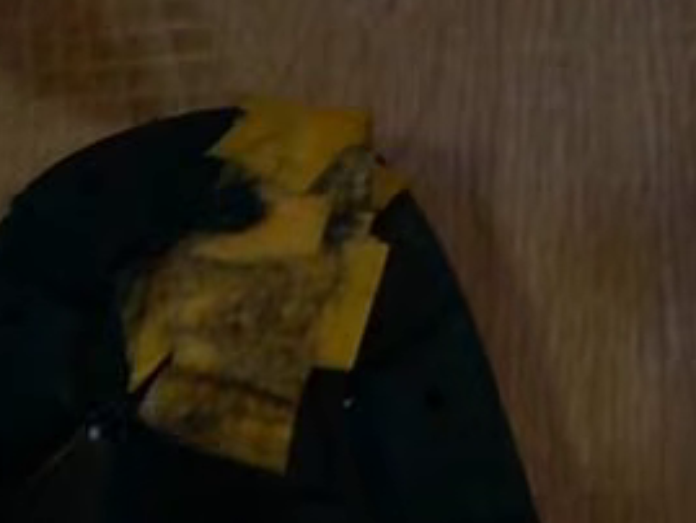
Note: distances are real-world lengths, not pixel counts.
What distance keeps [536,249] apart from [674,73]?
0.170ft

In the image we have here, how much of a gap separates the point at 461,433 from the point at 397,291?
26mm

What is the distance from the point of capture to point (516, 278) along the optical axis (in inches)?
7.95

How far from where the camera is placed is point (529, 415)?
187 millimetres

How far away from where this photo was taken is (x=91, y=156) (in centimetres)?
18.2

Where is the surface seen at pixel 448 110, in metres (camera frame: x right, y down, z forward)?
(0.021, -0.031, 0.223)

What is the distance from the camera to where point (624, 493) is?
0.589 feet

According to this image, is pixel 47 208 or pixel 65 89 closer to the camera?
pixel 47 208

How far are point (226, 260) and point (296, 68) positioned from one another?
0.074m

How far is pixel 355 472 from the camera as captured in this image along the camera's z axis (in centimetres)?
16.1

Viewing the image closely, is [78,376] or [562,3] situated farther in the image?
[562,3]

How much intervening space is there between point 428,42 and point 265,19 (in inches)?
1.43

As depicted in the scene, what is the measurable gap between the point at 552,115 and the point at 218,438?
4.08 inches

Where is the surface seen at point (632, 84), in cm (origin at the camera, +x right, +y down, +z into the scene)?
(5.9, -3.7, 22.3)

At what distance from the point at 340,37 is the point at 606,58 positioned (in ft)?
0.187

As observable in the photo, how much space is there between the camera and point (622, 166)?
21.3 cm

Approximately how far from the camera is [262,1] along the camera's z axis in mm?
239

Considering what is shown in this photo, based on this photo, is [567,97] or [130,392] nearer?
[130,392]

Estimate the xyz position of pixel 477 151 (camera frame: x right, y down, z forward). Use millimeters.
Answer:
(26, -22, 218)

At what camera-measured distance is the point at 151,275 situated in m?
0.167

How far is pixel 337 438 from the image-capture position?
0.163m
